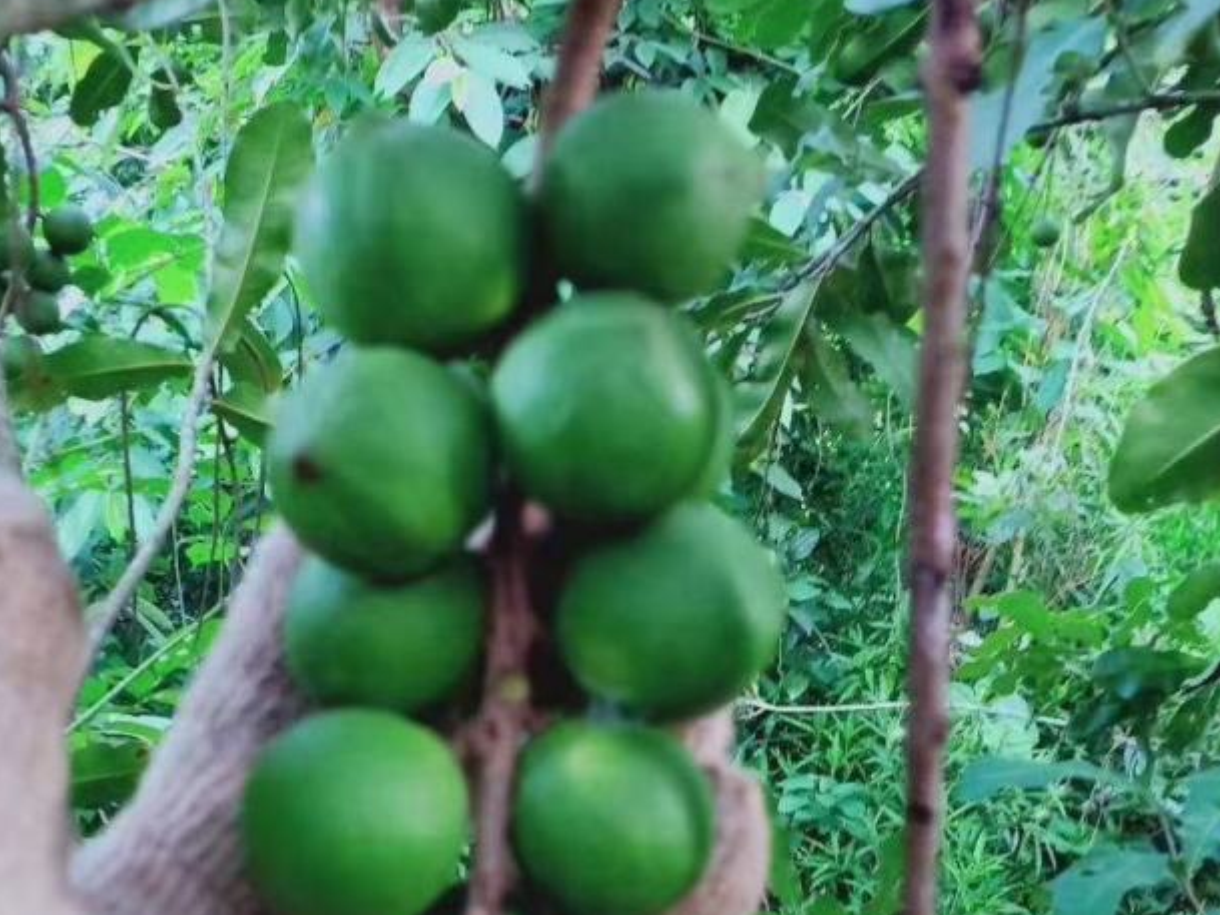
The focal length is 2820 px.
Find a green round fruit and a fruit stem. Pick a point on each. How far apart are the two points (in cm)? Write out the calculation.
Green round fruit: at (605, 409), depth ≈ 39.6 cm
Fruit stem: at (481, 885), depth ≈ 40.6 cm
Offset in the image plane ≈ 7.0 cm
Depth offset = 40.6 − 39.6 = 1.0 cm
Straight-line distance = √(offset in the image plane² + depth offset²) = √(7.0² + 1.0²) = 7.1 cm
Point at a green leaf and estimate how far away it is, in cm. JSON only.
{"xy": [257, 211], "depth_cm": 61.3}
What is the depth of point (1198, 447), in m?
0.646
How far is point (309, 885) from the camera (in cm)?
41.5
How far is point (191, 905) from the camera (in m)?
0.453
